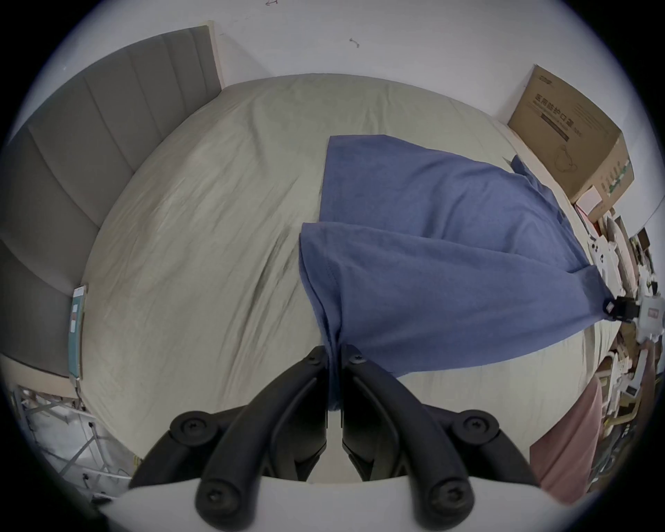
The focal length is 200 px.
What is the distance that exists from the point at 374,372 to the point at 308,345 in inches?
3.52

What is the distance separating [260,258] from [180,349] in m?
0.13

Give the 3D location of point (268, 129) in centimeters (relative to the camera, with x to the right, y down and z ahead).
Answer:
(-12.3, -26.2, 30.3)

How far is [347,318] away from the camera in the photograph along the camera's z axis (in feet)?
0.47

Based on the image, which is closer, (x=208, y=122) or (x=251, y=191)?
(x=251, y=191)

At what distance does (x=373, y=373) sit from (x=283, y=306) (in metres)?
0.11

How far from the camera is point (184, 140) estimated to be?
1.026 feet

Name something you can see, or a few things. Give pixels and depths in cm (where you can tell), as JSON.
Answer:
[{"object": "grey padded headboard", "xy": [90, 161]}, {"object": "cloth", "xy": [432, 272], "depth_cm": 16.3}]

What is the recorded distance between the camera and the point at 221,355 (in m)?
0.15

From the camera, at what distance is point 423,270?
164mm

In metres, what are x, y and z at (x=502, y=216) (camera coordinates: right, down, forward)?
(0.239, -0.070, 0.204)

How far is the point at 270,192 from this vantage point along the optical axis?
8.93 inches

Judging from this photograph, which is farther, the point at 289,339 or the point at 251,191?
the point at 251,191

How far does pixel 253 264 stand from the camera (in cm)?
18.5

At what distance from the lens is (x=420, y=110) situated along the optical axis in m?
0.40

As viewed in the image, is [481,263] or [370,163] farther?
[370,163]

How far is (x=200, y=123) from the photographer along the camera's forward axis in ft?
1.15

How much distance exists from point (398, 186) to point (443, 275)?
0.13m
